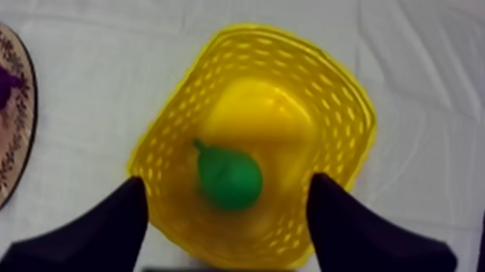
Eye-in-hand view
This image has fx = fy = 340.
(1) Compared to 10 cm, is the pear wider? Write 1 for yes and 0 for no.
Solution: 0
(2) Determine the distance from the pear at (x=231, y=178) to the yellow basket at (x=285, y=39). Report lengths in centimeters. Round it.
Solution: 15
